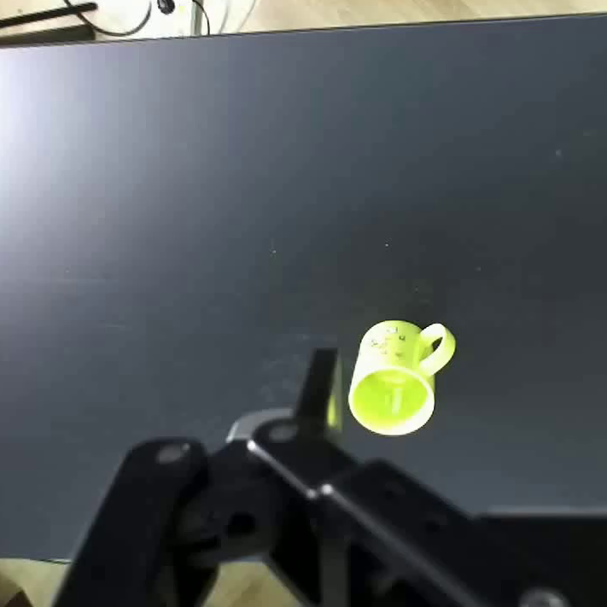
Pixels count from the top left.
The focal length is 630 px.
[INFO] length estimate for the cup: 12.5 cm
